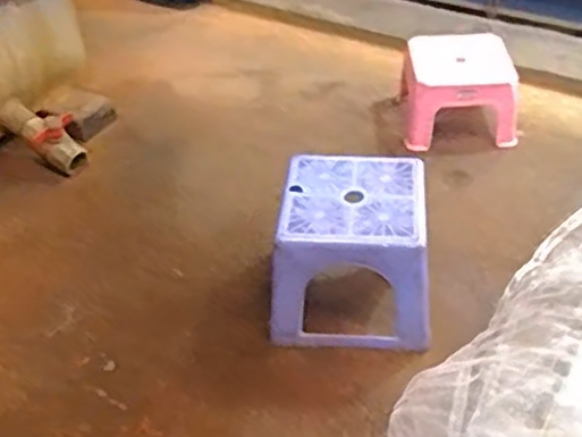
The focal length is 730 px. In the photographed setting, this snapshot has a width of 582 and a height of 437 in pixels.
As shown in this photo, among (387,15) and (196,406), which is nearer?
(196,406)

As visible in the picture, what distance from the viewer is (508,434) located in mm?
819

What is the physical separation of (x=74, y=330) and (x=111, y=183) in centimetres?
41.9

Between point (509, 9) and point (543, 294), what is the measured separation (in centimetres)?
146.4

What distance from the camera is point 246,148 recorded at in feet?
5.420

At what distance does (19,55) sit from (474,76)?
936 mm

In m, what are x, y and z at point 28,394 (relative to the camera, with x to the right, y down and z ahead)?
(-0.397, 0.269, 1.119)

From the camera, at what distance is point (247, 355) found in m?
1.119

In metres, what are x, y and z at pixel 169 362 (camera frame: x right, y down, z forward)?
(-0.187, 0.224, 1.125)

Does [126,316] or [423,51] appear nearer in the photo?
[126,316]

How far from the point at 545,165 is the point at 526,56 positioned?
0.499 m

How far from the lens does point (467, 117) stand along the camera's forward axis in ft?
5.345

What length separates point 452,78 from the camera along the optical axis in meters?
1.538

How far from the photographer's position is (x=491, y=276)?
1260mm

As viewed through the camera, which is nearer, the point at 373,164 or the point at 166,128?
the point at 373,164

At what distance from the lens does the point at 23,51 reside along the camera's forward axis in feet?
5.087

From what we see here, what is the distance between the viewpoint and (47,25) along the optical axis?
1573 millimetres

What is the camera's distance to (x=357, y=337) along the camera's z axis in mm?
1155

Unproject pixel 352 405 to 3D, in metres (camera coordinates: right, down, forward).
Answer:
(0.091, 0.279, 1.057)

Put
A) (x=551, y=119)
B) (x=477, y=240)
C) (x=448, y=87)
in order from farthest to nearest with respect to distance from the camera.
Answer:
(x=551, y=119) → (x=448, y=87) → (x=477, y=240)

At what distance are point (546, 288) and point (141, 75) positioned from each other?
1225mm

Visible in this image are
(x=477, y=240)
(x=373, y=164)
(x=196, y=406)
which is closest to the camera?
(x=196, y=406)

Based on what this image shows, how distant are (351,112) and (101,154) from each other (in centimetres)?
58.0
